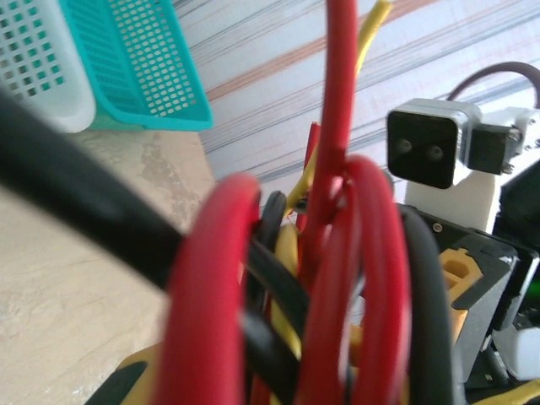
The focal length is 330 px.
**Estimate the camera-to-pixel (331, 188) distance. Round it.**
7 cm

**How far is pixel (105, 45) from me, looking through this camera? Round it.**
51 cm

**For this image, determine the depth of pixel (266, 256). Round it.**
7 cm

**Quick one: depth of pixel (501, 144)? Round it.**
16 cm

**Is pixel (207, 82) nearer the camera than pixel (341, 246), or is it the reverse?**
Pixel (341, 246)

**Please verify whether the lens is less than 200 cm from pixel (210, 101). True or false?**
True

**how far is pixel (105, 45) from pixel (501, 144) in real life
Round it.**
55 cm

